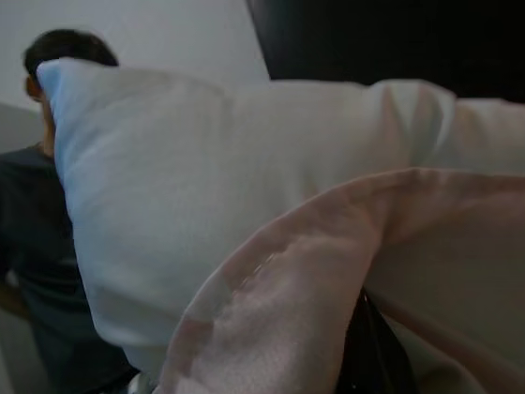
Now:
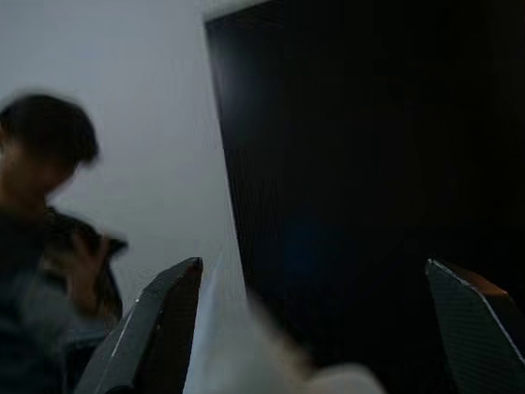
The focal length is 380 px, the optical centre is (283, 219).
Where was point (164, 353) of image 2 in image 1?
on the gripper
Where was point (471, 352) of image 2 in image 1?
on the gripper
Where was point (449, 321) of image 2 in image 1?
on the gripper
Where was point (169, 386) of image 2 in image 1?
on the gripper
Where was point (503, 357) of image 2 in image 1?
on the gripper
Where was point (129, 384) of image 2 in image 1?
on the gripper
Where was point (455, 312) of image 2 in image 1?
on the gripper
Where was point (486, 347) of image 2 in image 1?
on the gripper
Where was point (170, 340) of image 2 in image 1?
on the gripper
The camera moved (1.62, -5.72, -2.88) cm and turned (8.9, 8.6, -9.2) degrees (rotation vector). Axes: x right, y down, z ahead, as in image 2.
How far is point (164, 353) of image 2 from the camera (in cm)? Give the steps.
Same point in image 1: it moves with the camera, so can't triangulate
Depth by eye ≈ 7.5 cm
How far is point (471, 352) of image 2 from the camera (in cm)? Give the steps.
Same point in image 1: it moves with the camera, so can't triangulate
Depth by eye ≈ 8.4 cm
